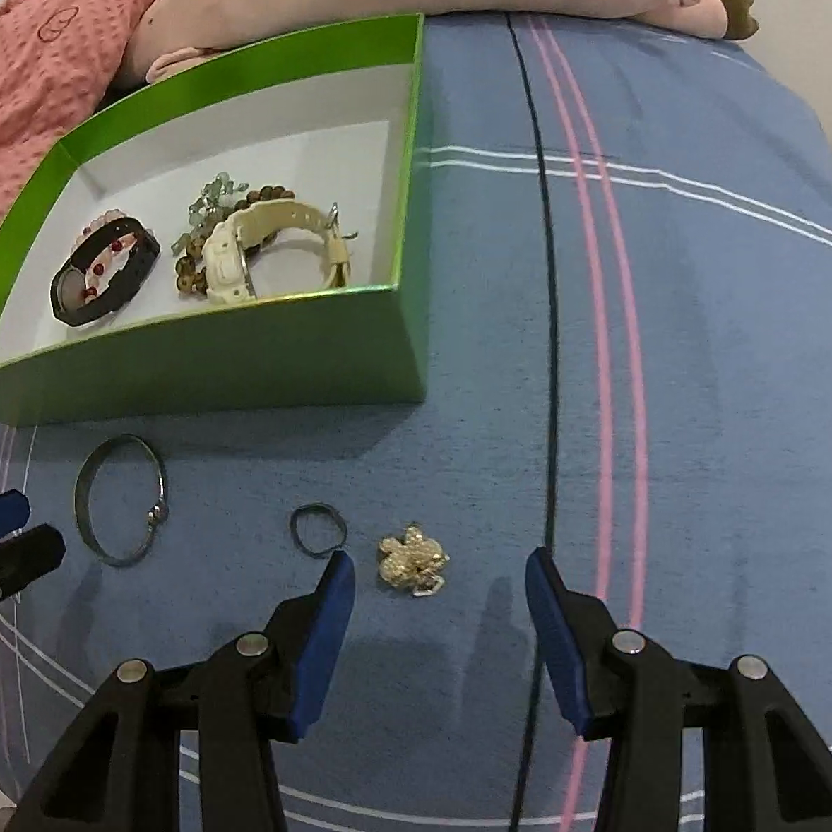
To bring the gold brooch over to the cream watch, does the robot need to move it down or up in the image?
up

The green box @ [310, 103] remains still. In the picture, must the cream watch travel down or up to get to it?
up

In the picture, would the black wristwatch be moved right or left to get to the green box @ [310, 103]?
right

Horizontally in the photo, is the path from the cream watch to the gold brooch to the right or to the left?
right

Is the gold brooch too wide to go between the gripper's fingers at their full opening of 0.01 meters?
yes

